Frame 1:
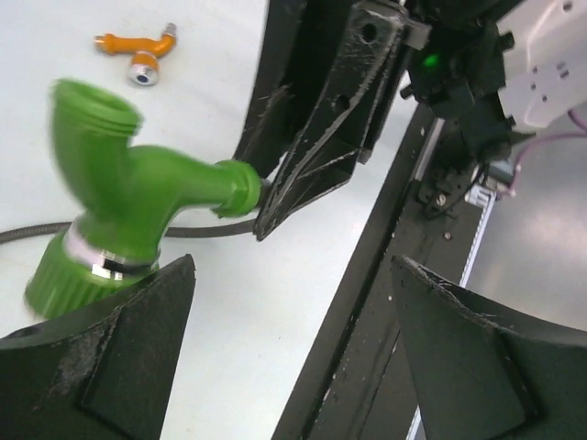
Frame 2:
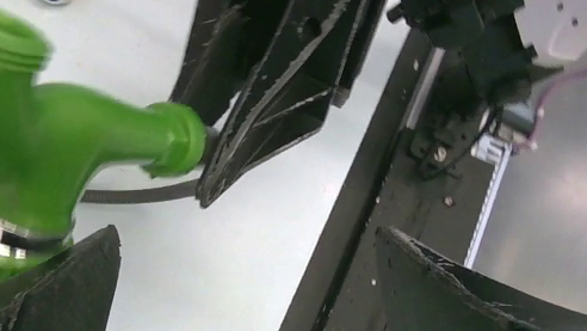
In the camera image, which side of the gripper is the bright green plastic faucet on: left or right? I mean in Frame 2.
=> Left.
